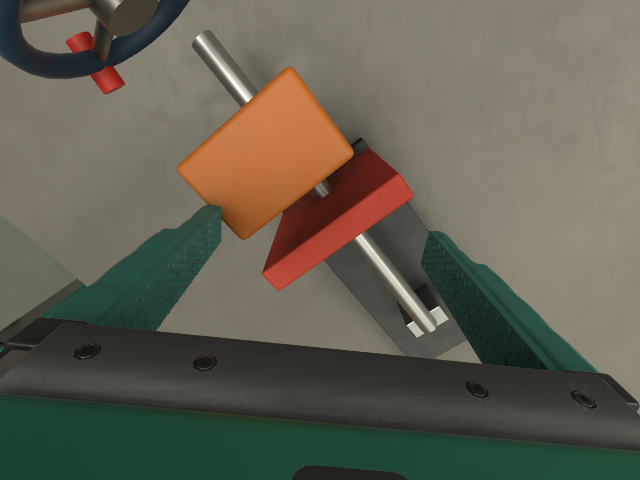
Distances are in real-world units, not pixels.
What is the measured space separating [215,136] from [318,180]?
6.3 cm

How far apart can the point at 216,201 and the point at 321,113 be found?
81mm

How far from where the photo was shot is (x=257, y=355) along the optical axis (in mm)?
73

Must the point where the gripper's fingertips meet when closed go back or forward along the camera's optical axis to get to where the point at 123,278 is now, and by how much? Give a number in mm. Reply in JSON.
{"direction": "back", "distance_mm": 95}

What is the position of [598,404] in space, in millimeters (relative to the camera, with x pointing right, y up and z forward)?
(61, -36, 72)

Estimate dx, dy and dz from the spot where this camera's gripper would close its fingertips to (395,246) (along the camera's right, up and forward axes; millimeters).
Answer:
(87, -10, 185)

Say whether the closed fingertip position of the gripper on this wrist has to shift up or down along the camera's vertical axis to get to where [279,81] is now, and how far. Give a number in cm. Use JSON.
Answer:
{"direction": "up", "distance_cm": 8.1}

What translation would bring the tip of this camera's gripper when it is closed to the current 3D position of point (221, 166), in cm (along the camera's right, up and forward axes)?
(-6.0, 4.0, -1.6)

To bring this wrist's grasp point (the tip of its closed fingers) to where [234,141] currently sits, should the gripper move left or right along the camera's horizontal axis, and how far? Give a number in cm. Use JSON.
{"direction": "left", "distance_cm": 5.1}

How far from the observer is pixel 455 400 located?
0.068 m

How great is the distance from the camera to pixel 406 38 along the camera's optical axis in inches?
13.05

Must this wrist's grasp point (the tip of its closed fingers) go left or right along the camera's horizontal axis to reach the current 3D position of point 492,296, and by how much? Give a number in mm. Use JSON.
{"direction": "right", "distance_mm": 68}

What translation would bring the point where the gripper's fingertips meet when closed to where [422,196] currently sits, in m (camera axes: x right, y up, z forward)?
(0.119, 0.049, 0.184)

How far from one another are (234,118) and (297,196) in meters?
0.055

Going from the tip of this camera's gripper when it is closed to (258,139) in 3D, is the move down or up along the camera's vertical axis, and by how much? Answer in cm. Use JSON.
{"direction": "up", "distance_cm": 5.4}

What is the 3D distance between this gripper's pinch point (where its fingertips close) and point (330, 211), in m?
0.045

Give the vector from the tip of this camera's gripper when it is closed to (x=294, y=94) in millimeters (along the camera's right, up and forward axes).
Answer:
(-16, 76, -31)

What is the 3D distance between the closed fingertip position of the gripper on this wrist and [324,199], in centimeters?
9.0

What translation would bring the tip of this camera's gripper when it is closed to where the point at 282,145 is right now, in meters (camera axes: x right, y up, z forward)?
(-0.024, 0.051, -0.021)

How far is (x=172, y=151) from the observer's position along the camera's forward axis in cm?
37.4
